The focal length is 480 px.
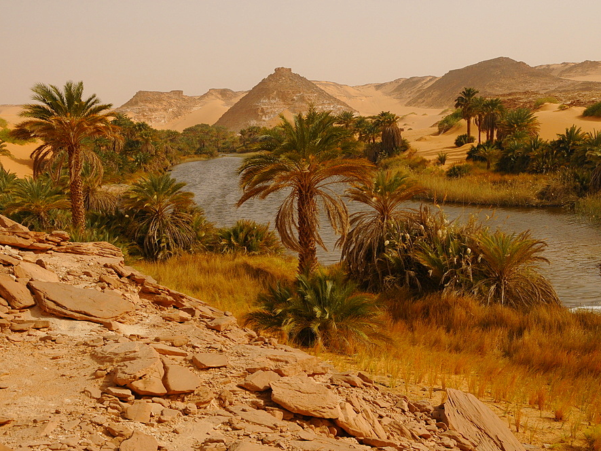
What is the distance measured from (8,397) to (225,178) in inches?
1851

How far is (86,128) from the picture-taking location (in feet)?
54.0

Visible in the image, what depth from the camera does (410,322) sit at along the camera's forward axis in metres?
10.6

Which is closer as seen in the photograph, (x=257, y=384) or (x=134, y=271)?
(x=257, y=384)

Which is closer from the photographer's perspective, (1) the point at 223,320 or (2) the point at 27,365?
(2) the point at 27,365

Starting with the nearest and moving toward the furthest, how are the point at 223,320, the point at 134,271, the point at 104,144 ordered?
1. the point at 223,320
2. the point at 134,271
3. the point at 104,144

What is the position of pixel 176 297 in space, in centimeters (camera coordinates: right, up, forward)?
(-215, -125, 831)

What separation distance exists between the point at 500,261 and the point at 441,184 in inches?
938

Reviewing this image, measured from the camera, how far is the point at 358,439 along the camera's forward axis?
459 centimetres

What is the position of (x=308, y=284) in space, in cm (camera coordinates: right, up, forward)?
(16, -116, 948)

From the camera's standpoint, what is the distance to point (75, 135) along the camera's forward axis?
16.2m

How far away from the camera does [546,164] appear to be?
108 ft

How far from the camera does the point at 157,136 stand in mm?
71924

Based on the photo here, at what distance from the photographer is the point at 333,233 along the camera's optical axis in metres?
24.3

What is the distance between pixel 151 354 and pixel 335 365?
3.29 metres

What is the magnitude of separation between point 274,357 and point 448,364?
134 inches

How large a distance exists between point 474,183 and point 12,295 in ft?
106

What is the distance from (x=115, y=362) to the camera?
16.9 ft

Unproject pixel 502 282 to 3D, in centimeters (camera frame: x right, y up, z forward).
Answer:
(480, -134, 1130)

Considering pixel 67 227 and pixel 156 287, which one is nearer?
pixel 156 287

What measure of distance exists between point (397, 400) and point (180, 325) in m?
3.36

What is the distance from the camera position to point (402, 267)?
13166 mm

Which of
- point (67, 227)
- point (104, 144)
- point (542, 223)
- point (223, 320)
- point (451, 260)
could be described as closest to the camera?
point (223, 320)
